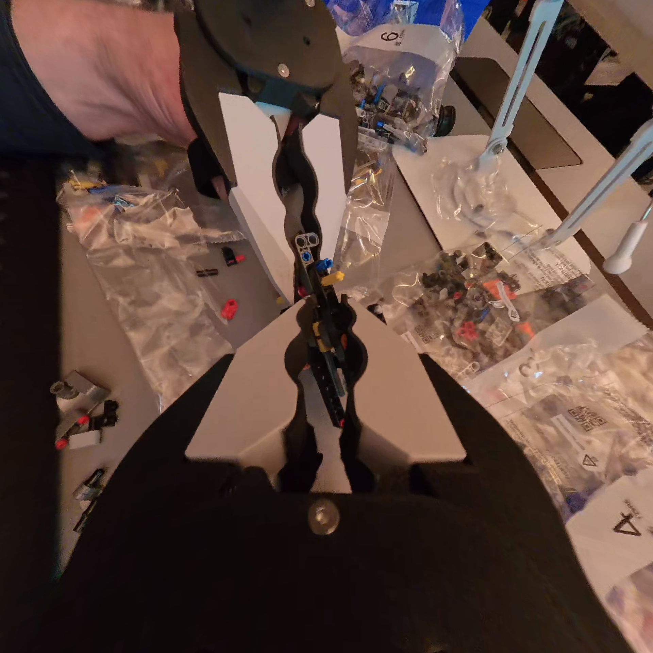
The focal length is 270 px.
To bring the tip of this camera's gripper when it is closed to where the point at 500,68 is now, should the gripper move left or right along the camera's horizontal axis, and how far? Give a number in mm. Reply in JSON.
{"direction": "right", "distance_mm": 286}

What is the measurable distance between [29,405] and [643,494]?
0.396m

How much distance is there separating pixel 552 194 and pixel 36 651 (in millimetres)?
494

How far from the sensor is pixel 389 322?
0.758ft

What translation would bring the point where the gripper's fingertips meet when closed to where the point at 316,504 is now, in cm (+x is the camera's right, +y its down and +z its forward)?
(-0.2, 4.8, -10.1)

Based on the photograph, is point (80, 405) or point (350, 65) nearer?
point (80, 405)

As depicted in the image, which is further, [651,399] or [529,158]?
[529,158]

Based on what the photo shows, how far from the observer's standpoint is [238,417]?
0.235ft

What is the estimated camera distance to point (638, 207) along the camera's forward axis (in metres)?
0.360

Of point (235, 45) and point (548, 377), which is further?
point (548, 377)

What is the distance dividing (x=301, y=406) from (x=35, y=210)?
272 millimetres

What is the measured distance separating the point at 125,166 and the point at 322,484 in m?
0.311

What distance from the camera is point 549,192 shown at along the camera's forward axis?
345 mm

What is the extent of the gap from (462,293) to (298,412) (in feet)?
0.708

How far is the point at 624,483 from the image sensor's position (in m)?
0.190

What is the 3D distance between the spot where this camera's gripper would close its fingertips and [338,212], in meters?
0.052

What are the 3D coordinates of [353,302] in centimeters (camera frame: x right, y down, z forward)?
(1.2, -1.1, 12.6)

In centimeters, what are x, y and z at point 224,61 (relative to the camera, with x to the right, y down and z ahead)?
(-4.6, -12.0, 12.4)

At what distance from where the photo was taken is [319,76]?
0.144 meters

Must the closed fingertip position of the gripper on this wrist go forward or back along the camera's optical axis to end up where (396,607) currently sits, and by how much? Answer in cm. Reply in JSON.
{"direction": "back", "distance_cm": 11.3}

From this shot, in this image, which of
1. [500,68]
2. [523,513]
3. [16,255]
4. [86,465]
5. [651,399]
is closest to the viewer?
[523,513]

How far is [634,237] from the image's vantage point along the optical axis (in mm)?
135

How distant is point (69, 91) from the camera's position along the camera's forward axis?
7.25 inches

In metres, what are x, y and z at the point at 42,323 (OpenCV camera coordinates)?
(-0.188, -0.002, 0.181)

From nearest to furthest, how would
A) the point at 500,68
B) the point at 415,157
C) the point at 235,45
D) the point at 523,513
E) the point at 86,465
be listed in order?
the point at 523,513 < the point at 235,45 < the point at 86,465 < the point at 415,157 < the point at 500,68

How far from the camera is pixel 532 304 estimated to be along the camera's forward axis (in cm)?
25.4

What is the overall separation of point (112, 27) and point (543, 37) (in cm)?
32.6
